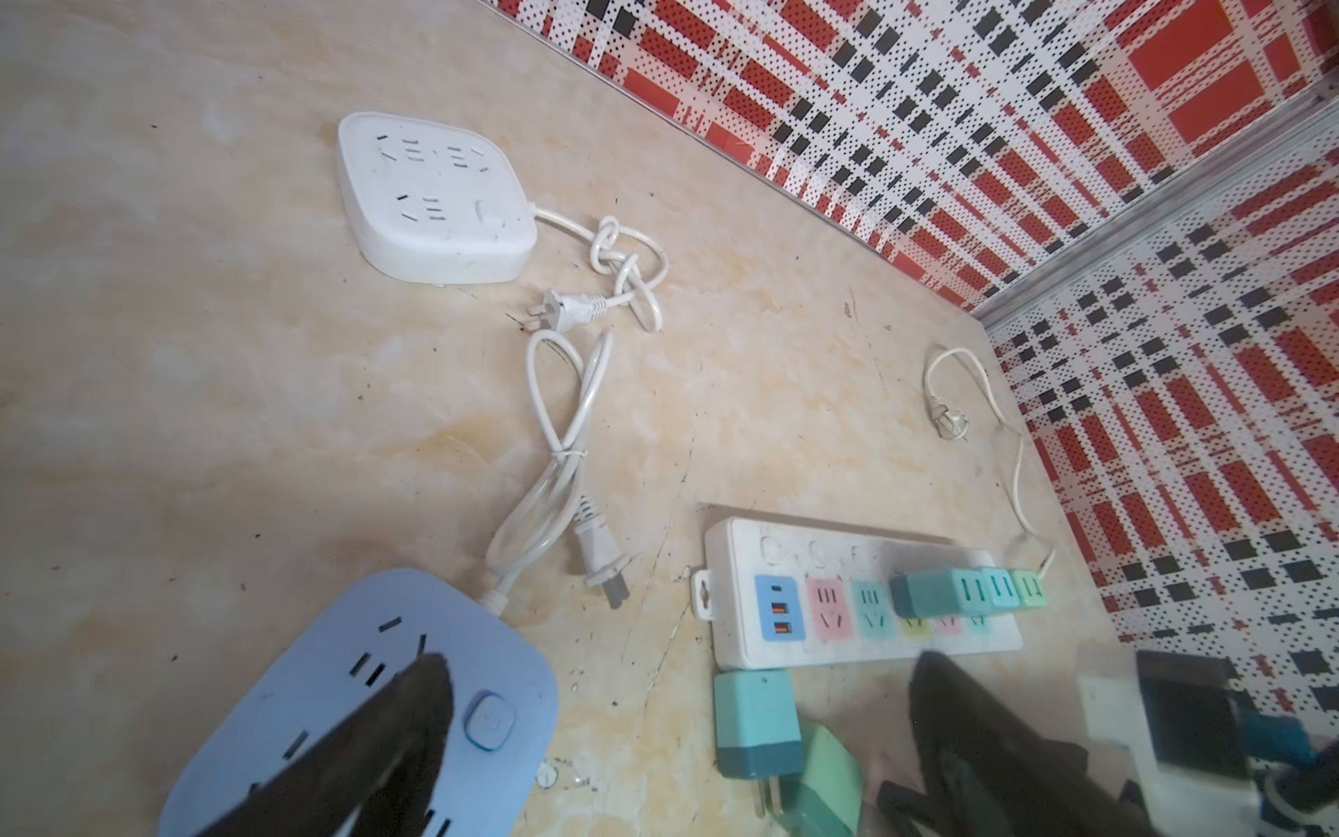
- depth reading for the white power strip seen at x=792, y=591: 29 cm
- width (the teal plug seen at x=760, y=748): 4 cm
